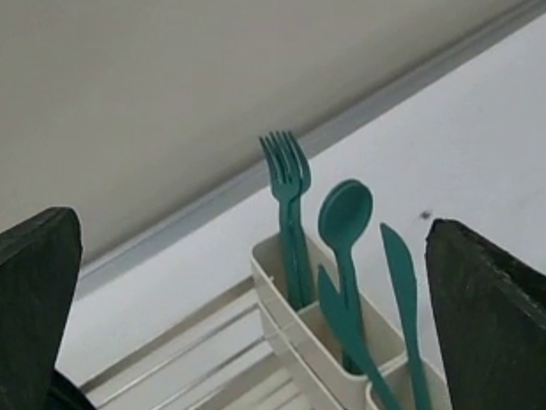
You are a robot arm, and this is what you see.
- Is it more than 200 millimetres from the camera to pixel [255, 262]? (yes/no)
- Yes.
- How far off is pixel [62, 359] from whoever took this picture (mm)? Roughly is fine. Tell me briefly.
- About 667 millimetres from the camera.
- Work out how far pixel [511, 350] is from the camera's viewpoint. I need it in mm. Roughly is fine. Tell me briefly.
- Its depth is about 96 millimetres.
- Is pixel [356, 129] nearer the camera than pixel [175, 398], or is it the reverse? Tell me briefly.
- It's pixel [175, 398].
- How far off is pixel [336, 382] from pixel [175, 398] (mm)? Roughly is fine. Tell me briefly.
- The distance is about 206 millimetres.
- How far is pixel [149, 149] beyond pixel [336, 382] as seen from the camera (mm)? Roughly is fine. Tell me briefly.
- Roughly 286 millimetres.
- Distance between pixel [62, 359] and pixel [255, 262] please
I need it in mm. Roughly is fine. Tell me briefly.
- 294 millimetres or so.
